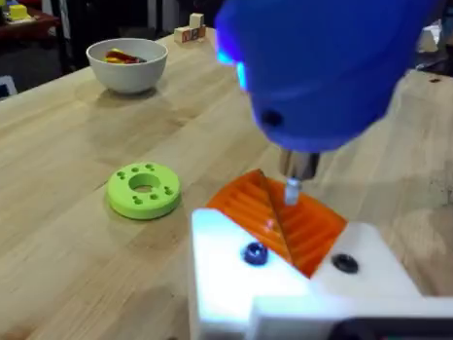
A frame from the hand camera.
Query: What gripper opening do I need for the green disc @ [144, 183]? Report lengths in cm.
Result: Around 8.5 centimetres across.
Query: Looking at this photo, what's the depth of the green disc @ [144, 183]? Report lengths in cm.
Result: Roughly 44.7 centimetres.
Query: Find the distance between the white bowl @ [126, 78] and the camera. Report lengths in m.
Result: That's 0.621 metres.
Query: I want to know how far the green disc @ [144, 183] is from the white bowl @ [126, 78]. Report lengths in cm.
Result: 25.2 centimetres
